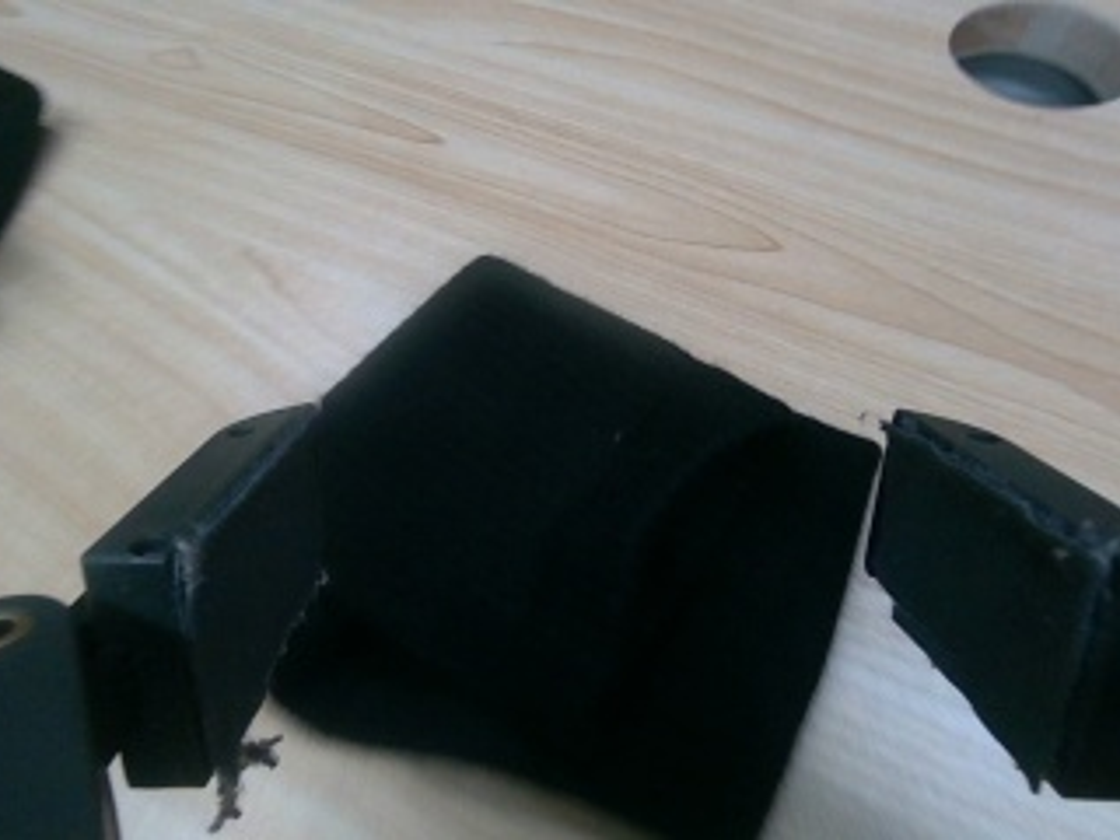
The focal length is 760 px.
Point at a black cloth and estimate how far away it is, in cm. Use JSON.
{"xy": [596, 509], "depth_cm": 13.9}
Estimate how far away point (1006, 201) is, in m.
0.190
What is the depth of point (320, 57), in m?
0.242
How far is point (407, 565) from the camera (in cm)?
13.3
